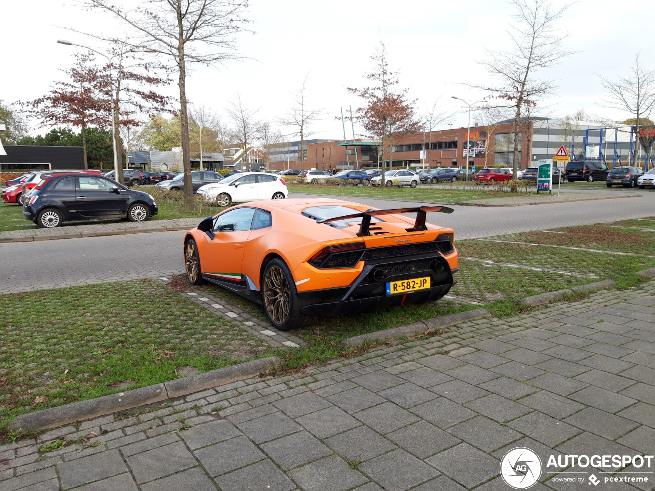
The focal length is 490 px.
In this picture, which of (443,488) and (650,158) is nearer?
(443,488)

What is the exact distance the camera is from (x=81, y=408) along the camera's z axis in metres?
3.40

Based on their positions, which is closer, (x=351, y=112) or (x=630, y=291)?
(x=630, y=291)

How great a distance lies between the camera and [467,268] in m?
8.02

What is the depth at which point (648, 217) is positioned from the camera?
51.8ft

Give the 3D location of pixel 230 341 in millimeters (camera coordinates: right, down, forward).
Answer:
(-948, 934, 4785)

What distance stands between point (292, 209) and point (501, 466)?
3620 millimetres

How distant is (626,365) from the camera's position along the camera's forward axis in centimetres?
410

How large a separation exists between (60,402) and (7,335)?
6.54 feet

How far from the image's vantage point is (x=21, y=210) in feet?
70.0

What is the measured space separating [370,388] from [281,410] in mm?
734

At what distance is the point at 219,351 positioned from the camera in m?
4.49

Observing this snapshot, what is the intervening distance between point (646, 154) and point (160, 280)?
2205 inches

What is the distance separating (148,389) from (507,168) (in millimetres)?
48125

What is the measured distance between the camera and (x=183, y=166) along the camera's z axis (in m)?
19.3

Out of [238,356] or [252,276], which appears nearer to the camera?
[238,356]

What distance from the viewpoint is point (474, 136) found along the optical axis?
7750 centimetres

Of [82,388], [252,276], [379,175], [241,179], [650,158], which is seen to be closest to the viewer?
[82,388]

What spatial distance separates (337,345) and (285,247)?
3.62 feet

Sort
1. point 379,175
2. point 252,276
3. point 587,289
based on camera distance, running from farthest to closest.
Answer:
point 379,175
point 587,289
point 252,276

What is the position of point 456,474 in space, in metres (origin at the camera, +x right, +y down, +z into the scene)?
(0.70, 1.25, 2.67)

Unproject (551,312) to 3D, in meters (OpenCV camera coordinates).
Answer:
(2.60, 0.78, 5.70)

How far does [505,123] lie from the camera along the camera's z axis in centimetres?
7625
